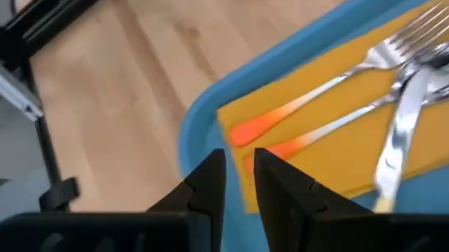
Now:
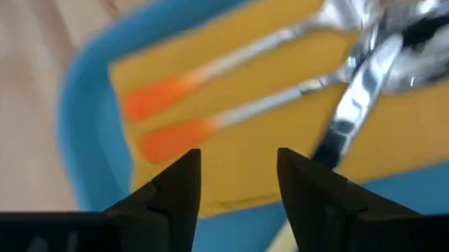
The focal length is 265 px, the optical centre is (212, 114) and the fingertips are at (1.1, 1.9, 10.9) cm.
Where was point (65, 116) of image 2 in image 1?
[186, 147]
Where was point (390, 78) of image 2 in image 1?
[428, 93]
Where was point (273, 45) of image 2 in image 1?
[336, 82]
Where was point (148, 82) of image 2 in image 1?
[247, 117]
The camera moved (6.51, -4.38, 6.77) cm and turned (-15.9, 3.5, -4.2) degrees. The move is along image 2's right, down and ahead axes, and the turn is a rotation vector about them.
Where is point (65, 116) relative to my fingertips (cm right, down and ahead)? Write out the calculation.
Same point in image 1: (186, 147)
Lens distortion: small
With the camera's turn undone = (186, 147) rotated by (15.9, -3.5, 4.2) degrees = (170, 70)
Parallax in x = 170 - 65 = 105 px
Pixels from centre = 170 - 212 = -42 px
Depth = (focal length * move right - pixels from centre * move ahead) / parallax = (265 * 6.51 - (-42) * 6.77) / 105 = (1725.15 - (-284.34)) / 105 = 2009.49 / 105 = 19.1 cm
Right of the camera = (x - centre x) * depth / focal length = (65 - 212) * 19.1 / 265 = -10.6 cm
Down from the camera = (y - centre y) * depth / focal length = (116 - 114) * 19.1 / 265 = 0.1 cm
Offset = (right, down, depth) - fingertips = (-10.6, 0.1, 19.1) - (1.1, 1.9, 10.9) = (-11.7, -1.8, 8.2) cm
Between the fingers? no
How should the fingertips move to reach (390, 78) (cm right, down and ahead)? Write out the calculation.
Same point in image 1: (428, 93)
Lens distortion: small
With the camera's turn undone = (428, 93) rotated by (15.9, -3.5, 4.2) degrees = (416, 34)
Parallax in y = 34 - 78 = -44 px
Pixels from centre = 34 - 114 = -80 px
Depth = (focal length * move down - pixels from centre * move ahead) / parallax = (265 * (-4.38) - (-80) * 6.77) / (-44) = (-1160.7 - (-541.6)) / (-44) = -619.1 / (-44) = 14.1 cm
Right of the camera = (x - centre x) * depth / focal length = (390 - 212) * 14.1 / 265 = 9.5 cm
Down from the camera = (y - centre y) * depth / focal length = (78 - 114) * 14.1 / 265 = -1.9 cm
Offset = (right, down, depth) - fingertips = (9.5, -1.9, 14.1) - (1.1, 1.9, 10.9) = (8.4, -3.8, 3.2) cm
Between the fingers? no
